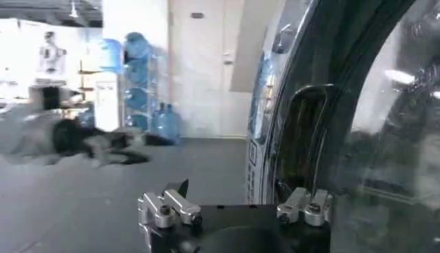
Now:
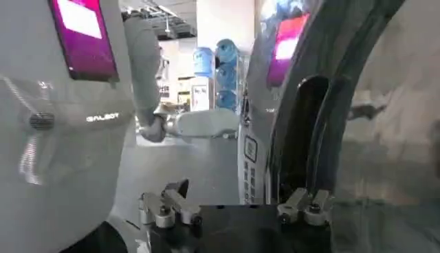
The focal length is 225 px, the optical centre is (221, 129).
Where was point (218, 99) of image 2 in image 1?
[128, 98]
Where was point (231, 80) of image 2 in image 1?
[142, 78]
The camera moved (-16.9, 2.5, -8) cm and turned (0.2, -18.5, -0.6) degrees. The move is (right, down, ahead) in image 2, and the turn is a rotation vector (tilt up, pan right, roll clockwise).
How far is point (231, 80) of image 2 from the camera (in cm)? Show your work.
In image 1: (142, 78)
Lens distortion: small
Corrected for the turn = (142, 78) rotated by (-0.2, 18.5, 0.6) degrees = (218, 81)
Disparity in x = 218 - 231 = -13 px
Pixels from centre = 218 - 221 = -3 px
Depth = (focal length × move right - pixels from centre × move ahead) / disparity = (225 × (-16.9) - (-3) × (-8)) / (-13) = (-3802.5 - 24) / (-13) = -3826.5 / (-13) = 294.3 cm
